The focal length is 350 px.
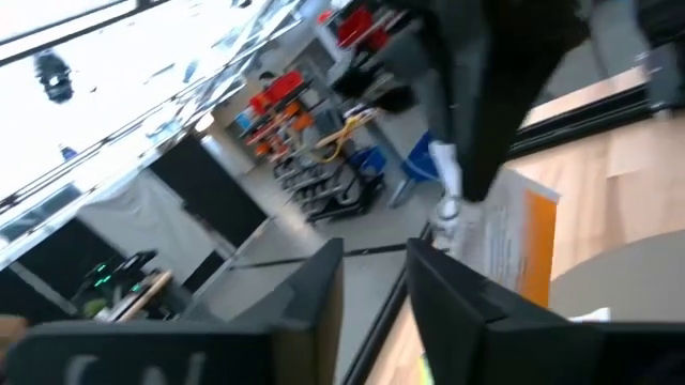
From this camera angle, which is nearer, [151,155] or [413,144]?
[413,144]

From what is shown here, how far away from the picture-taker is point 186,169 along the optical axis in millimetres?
4357

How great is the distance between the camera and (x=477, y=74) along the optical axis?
0.13m

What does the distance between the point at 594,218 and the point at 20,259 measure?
469.5 cm

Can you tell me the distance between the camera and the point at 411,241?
0.333 ft

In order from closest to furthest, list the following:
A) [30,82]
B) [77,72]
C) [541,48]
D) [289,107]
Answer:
[541,48]
[289,107]
[30,82]
[77,72]

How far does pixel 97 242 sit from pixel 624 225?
465.3 centimetres

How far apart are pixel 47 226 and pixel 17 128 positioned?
1179 millimetres

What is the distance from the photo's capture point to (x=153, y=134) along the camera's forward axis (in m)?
4.75

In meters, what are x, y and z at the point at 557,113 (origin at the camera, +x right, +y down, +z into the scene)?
(0.390, -0.151, 0.633)

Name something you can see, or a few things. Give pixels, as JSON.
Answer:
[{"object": "packet", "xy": [526, 241]}]

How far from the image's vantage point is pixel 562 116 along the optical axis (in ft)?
1.93

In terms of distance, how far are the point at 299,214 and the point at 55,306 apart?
2.71m

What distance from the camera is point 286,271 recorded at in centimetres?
333.5

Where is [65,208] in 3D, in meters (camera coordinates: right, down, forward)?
(-3.152, 0.140, 3.865)

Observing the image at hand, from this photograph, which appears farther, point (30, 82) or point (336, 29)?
point (336, 29)

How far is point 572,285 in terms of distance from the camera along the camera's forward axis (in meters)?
0.36

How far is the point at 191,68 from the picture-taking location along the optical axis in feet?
16.44
